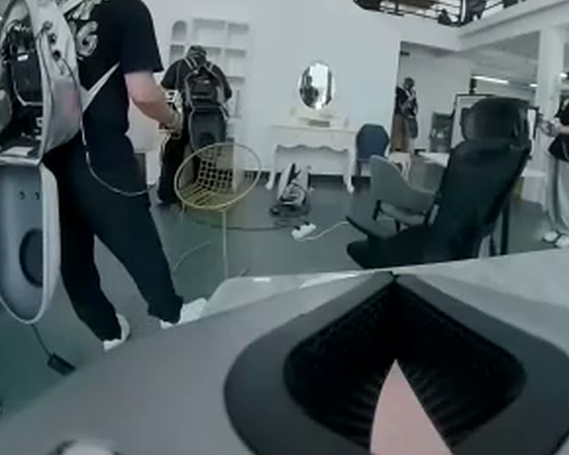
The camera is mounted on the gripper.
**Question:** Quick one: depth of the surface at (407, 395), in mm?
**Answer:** 373 mm

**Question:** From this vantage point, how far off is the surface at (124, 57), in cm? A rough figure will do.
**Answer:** 82 cm

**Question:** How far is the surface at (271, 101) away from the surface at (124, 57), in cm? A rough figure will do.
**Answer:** 275 cm

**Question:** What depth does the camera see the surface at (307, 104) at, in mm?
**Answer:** 3401 mm

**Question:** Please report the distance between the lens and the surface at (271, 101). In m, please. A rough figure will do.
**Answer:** 3.37 m

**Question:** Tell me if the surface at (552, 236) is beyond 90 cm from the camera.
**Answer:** yes

